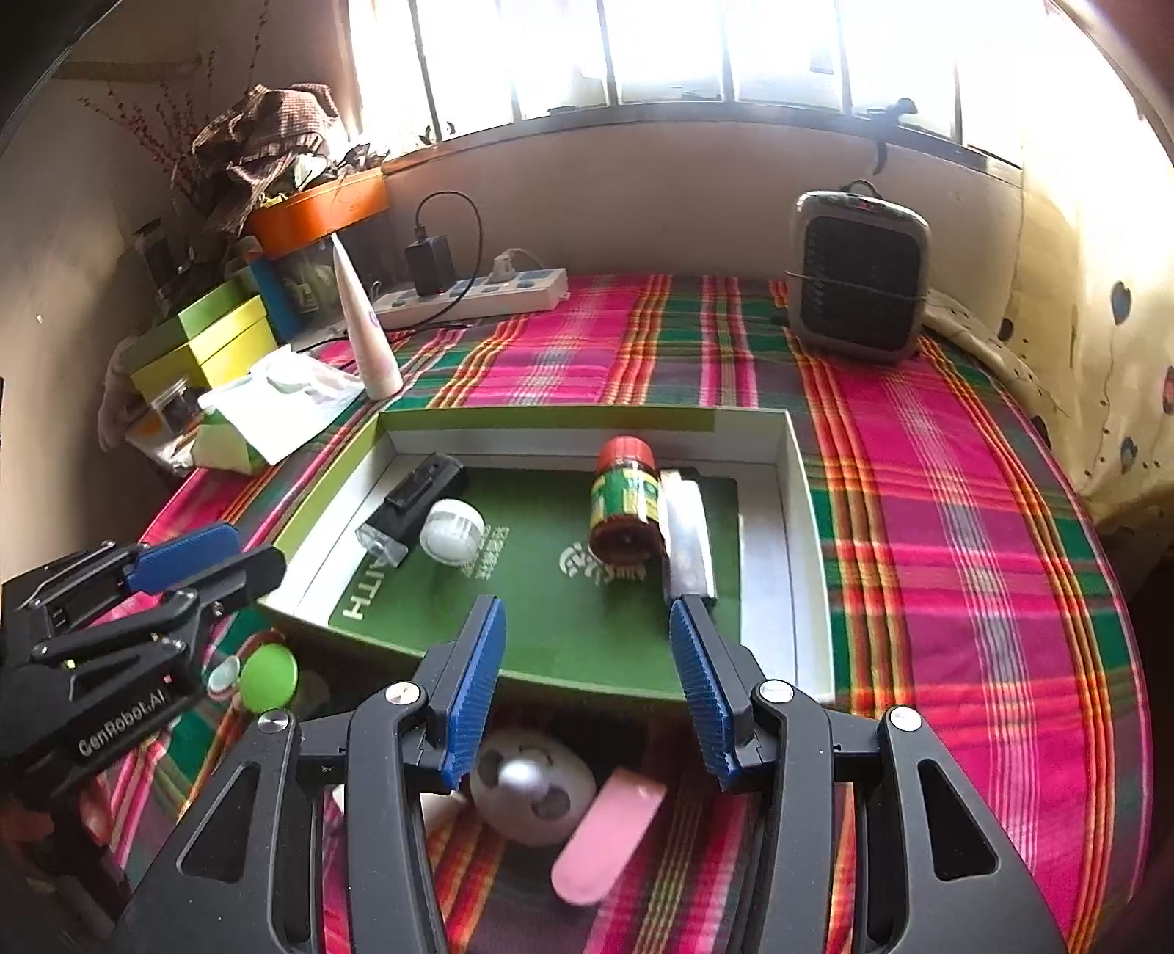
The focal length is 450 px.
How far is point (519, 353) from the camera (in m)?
0.367
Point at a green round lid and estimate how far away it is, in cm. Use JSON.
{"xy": [268, 676], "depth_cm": 14.0}
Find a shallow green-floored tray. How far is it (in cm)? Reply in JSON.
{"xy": [797, 514], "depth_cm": 18.0}
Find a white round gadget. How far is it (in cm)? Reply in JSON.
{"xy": [532, 790], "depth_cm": 11.6}
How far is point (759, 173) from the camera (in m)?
0.389
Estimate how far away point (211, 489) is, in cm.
30.2
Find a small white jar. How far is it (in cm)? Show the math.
Pixel: (450, 532)
Edges: (441, 563), (466, 503)
Apparent size = √((466 - 441)² + (563 - 503)²) = 65 px
Real size ≈ 3.1 cm
Distance = focal length × real size / apparent size = 450 × 3.1 / 65 = 21.5 cm
